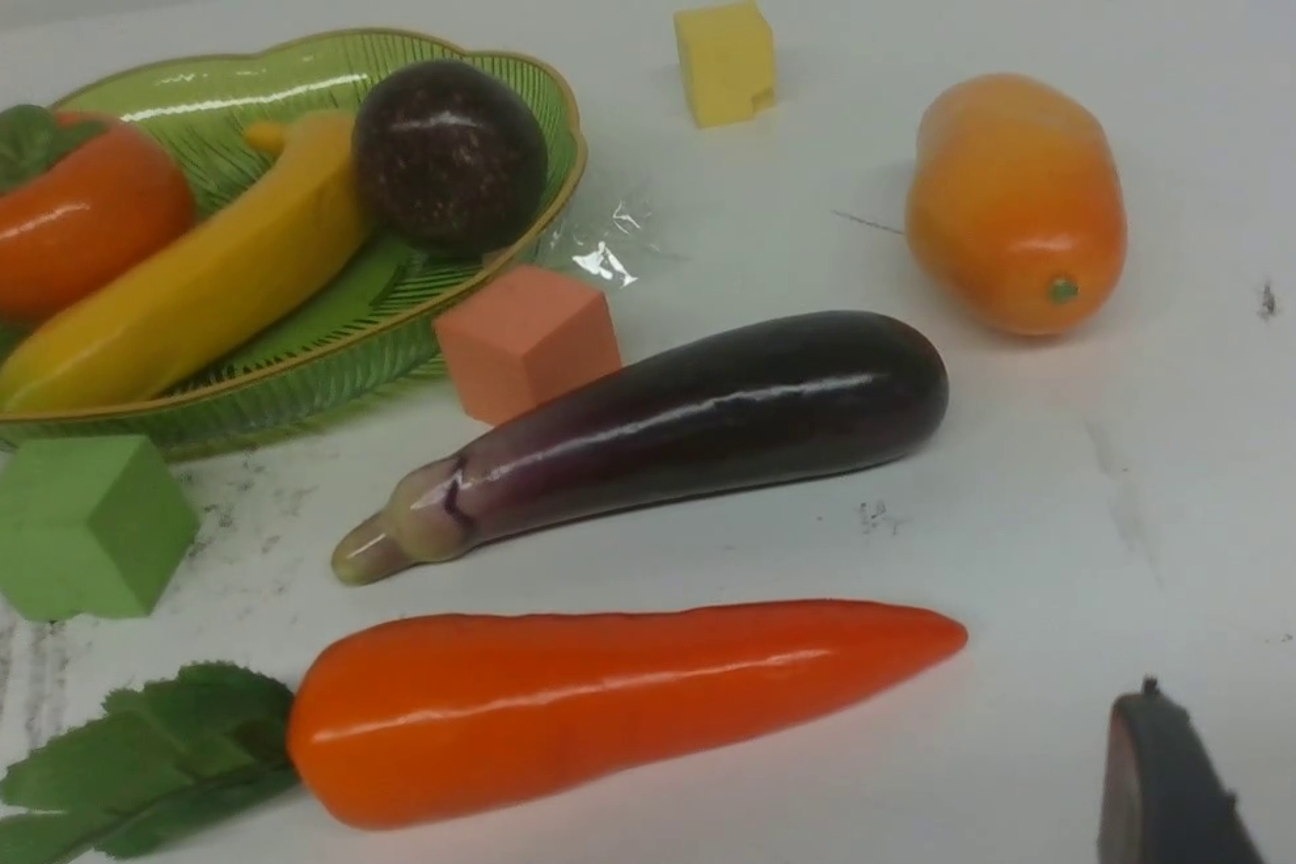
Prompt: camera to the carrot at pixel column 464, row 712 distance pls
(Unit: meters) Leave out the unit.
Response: 0.248

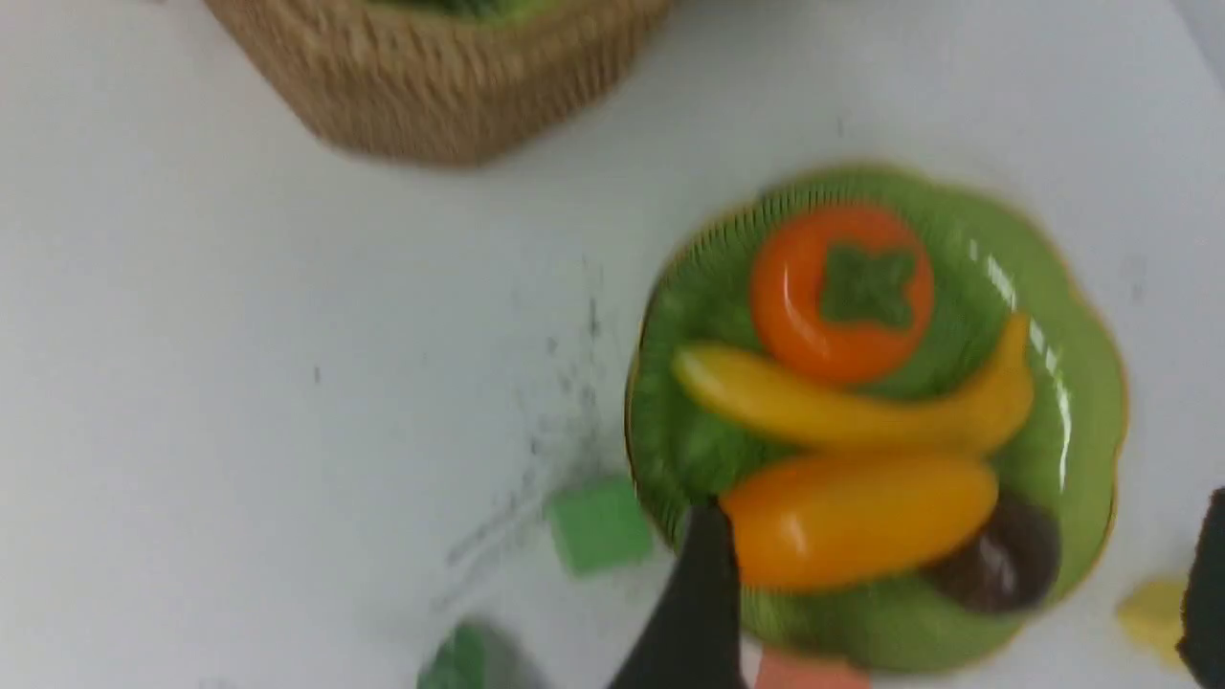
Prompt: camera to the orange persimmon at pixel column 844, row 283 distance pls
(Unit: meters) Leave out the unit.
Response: 0.390

